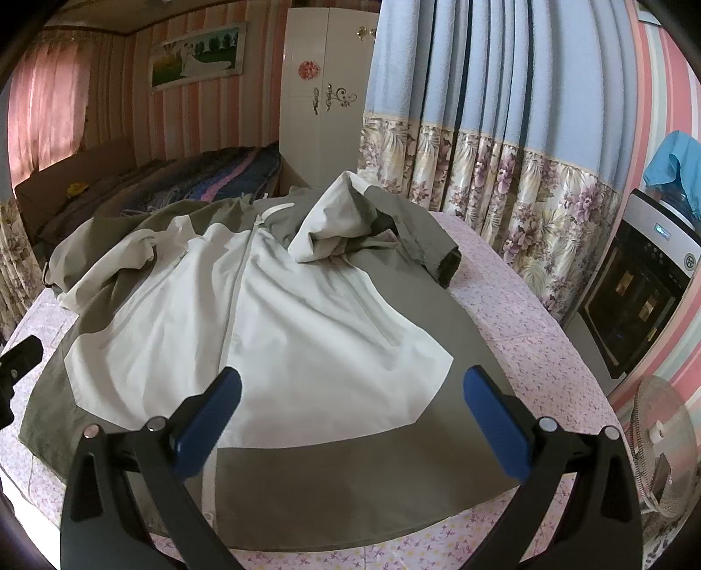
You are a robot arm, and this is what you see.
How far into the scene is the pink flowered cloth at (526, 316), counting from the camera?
35.2 cm

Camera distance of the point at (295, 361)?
26.1 cm

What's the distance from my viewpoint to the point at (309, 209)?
40.6 cm

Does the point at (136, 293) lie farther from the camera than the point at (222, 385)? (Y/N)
Y

